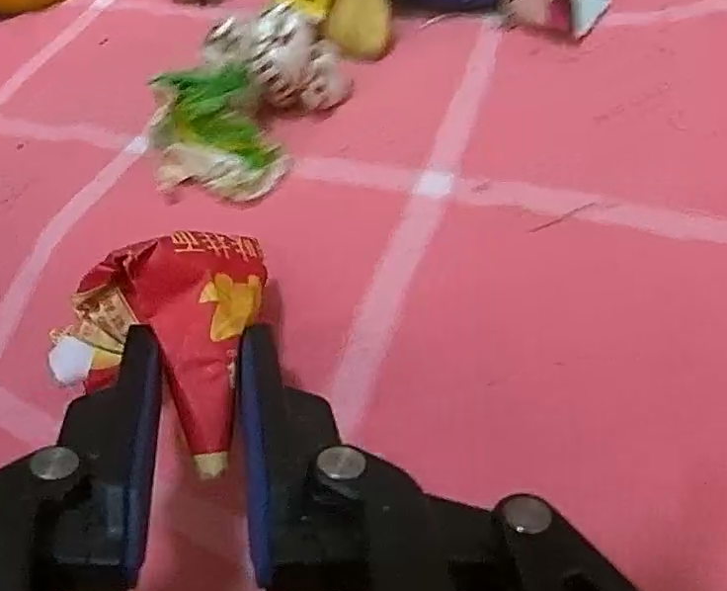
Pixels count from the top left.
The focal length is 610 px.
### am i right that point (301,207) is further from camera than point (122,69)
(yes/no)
no

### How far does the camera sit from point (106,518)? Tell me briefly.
Maybe 2.7 inches.

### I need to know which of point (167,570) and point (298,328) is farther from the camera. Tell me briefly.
Probably point (298,328).

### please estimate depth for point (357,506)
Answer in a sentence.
I'd say 3.0 inches.

